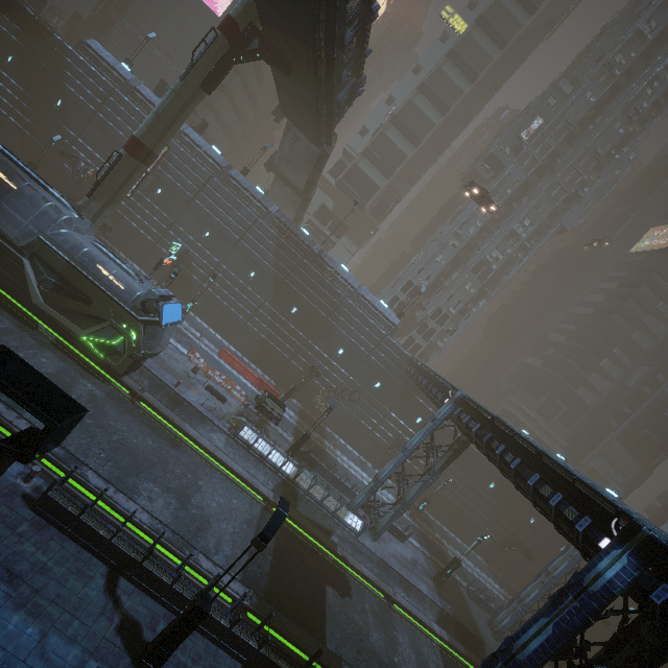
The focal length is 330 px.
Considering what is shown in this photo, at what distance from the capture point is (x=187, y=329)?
3036 centimetres

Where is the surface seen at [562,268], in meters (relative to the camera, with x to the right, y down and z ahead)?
(42.65, -12.20, 62.47)

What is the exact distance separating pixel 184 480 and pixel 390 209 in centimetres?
5430

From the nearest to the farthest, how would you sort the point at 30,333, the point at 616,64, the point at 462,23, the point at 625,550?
1. the point at 625,550
2. the point at 30,333
3. the point at 616,64
4. the point at 462,23

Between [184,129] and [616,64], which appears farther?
[616,64]

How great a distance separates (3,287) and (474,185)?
123ft

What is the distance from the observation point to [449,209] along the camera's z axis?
63938 mm

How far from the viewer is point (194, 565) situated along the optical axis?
1302cm

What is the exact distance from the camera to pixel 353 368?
36.2m

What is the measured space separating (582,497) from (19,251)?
2707 centimetres

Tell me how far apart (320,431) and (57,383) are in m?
23.0

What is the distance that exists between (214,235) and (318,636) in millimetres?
32614

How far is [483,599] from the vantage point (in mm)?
27891

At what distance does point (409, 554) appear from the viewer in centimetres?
2634

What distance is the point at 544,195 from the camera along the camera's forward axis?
157ft

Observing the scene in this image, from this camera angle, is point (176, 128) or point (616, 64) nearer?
point (176, 128)

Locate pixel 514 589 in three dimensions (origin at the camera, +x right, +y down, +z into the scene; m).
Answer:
(20.87, 29.58, 38.72)

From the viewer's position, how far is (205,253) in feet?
112

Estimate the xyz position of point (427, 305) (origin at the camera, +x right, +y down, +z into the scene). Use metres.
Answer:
(14.31, -4.40, 51.16)

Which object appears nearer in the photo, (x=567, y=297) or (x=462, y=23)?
(x=462, y=23)

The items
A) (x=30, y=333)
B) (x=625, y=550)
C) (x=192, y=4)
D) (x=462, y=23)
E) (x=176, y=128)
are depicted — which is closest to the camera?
(x=625, y=550)

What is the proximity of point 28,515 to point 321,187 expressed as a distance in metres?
55.8

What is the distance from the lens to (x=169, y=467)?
17141 mm
